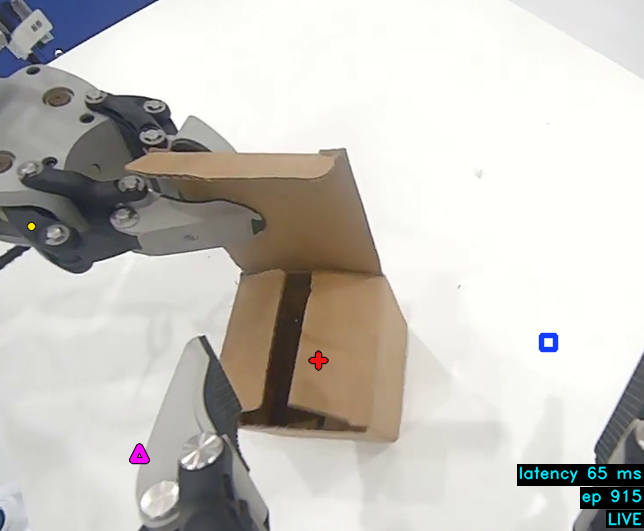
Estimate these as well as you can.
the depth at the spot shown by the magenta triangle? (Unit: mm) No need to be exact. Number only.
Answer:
296
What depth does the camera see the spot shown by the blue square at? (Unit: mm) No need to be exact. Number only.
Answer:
249
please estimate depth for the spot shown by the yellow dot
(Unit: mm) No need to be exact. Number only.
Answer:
177
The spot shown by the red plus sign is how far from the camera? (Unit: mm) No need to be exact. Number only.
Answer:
195
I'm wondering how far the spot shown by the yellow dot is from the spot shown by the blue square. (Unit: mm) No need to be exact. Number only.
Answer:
274
